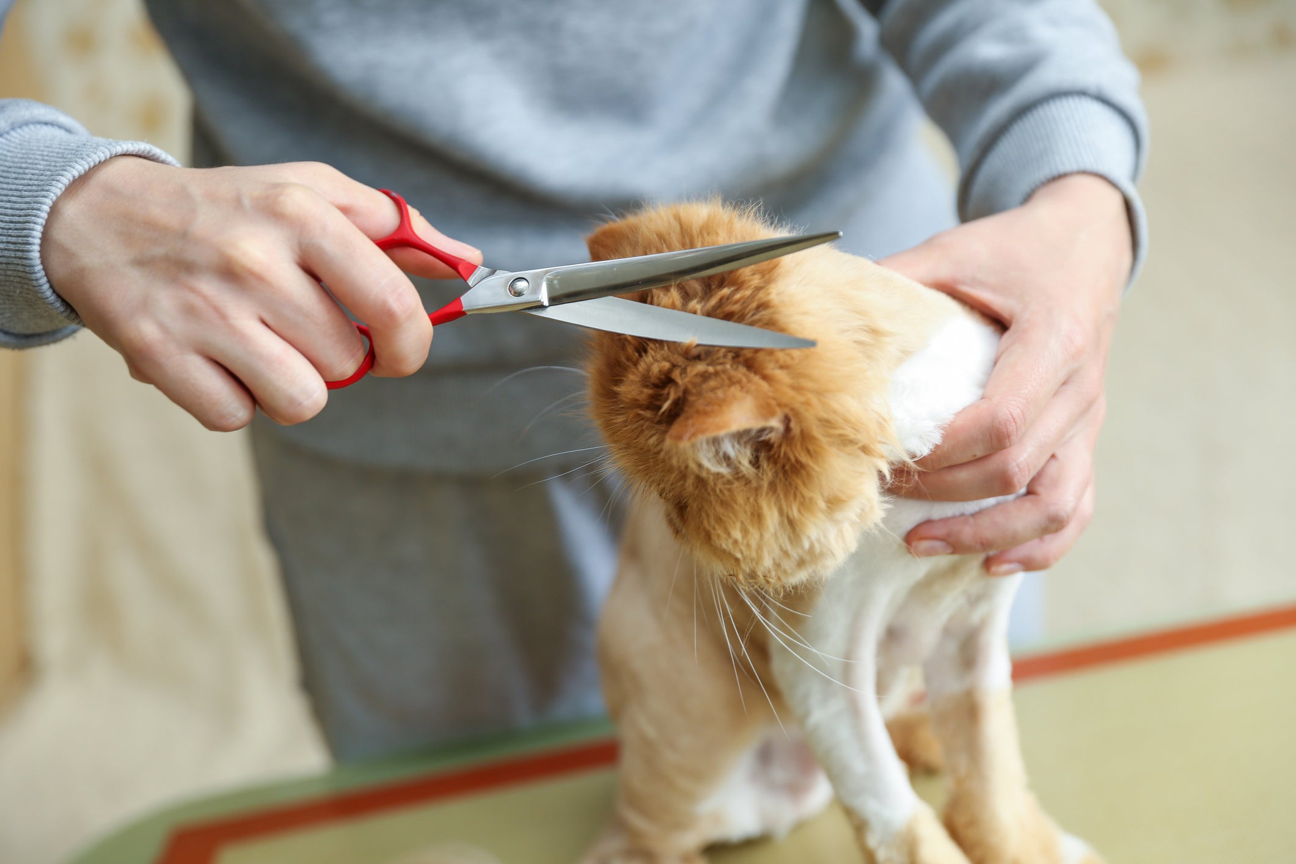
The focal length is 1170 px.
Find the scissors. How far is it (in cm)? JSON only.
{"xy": [597, 290], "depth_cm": 42.1}
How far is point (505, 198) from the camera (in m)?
0.61
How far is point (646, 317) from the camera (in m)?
0.41
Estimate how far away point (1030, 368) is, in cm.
44.2
